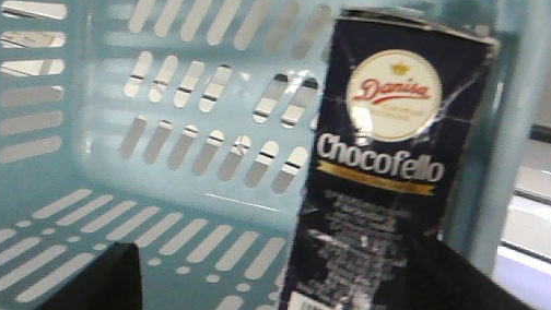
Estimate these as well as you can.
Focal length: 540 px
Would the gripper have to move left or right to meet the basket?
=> left
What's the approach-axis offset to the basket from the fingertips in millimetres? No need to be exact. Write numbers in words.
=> two hundred thirty-seven millimetres
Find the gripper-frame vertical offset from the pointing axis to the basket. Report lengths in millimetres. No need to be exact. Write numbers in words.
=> four millimetres up
